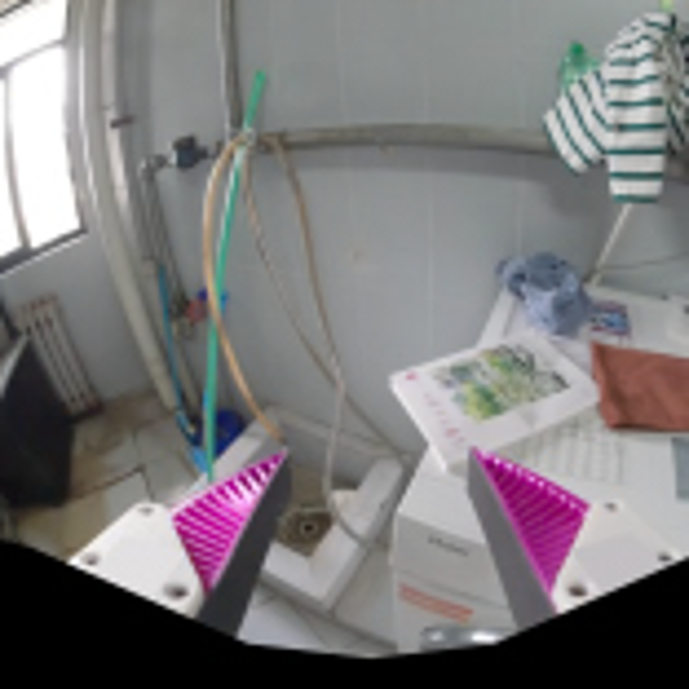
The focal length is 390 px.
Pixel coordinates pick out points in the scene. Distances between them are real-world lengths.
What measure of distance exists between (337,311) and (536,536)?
3.332ft

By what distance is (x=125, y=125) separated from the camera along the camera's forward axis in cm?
115.9

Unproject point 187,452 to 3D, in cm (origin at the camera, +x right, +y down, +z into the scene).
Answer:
(-74.2, 52.1, 167.4)

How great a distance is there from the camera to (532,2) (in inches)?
17.13

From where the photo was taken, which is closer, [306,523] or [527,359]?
[527,359]

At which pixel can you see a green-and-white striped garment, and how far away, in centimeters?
(651, 117), 31.1 centimeters

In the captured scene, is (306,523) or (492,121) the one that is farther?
(306,523)

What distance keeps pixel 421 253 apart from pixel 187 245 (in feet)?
3.063

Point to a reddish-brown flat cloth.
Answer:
(686, 390)

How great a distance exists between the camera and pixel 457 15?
0.529 meters

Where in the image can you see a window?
[24,125]

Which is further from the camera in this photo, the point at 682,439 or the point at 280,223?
the point at 280,223

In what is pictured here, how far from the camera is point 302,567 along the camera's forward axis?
937 mm

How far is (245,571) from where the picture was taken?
0.091 meters

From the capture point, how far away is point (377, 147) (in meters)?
0.779

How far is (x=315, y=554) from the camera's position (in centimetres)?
96.9

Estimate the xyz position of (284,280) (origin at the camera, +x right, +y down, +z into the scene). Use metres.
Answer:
(-0.180, -0.189, 1.140)

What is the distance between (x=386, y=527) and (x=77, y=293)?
6.074 feet

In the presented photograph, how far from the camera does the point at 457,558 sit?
1.001 feet

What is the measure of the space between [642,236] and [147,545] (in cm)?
83.6

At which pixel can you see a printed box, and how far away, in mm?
(496,386), 444 mm
